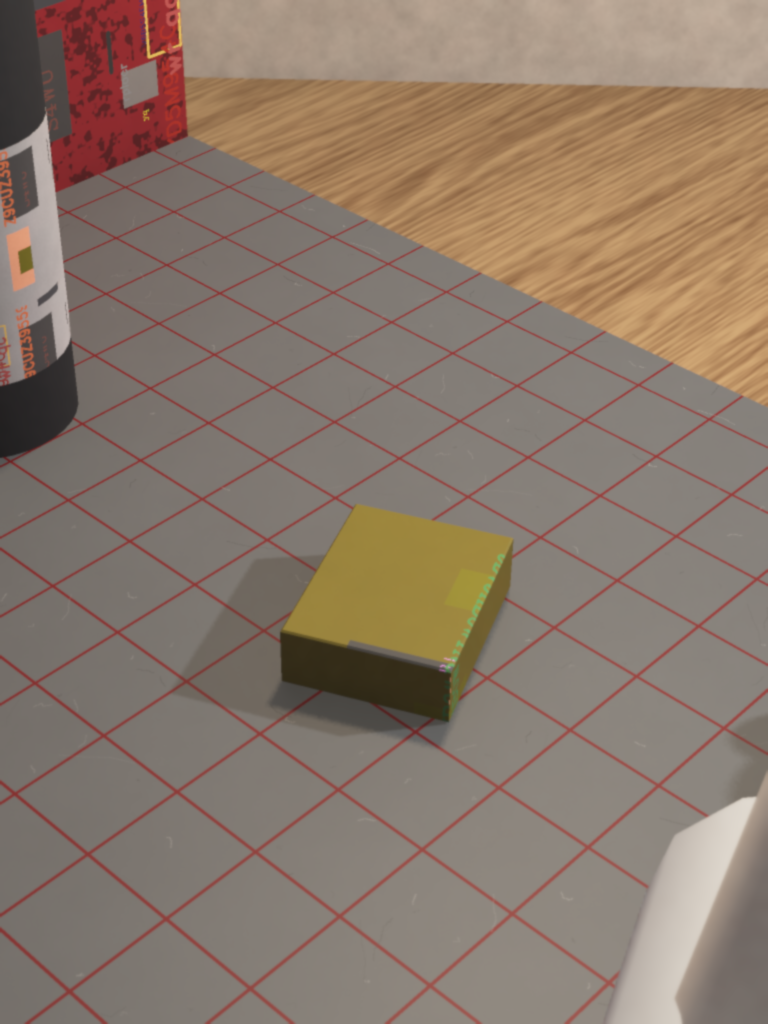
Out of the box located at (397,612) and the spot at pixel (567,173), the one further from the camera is the spot at pixel (567,173).
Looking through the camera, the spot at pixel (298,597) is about 781 mm away.
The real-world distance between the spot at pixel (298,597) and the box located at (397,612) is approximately 66 mm.
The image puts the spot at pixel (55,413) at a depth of 867 mm.
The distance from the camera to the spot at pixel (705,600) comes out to 782 mm.
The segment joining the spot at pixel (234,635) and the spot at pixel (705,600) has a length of 203 mm.
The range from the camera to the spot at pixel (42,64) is 1042 mm.
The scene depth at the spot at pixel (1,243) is 796 mm.
